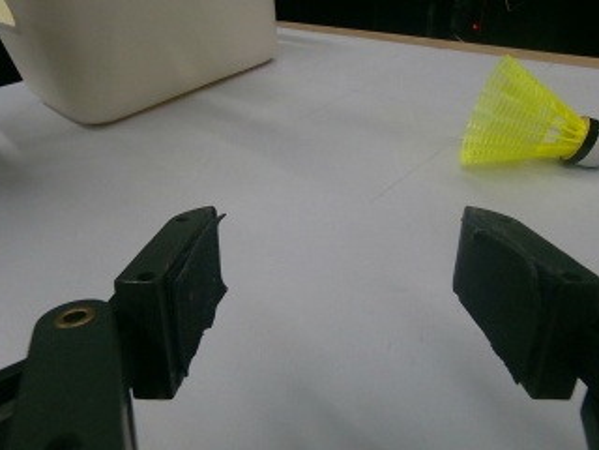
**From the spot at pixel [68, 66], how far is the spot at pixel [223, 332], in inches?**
Roughly 10.9 inches.

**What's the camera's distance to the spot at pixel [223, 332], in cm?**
Close to 16.9 centimetres.

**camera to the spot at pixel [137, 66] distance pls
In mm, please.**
Approximately 351 millimetres.

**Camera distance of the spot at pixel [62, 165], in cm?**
I'd estimate 30.8 centimetres.

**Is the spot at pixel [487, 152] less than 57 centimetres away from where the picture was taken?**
Yep.

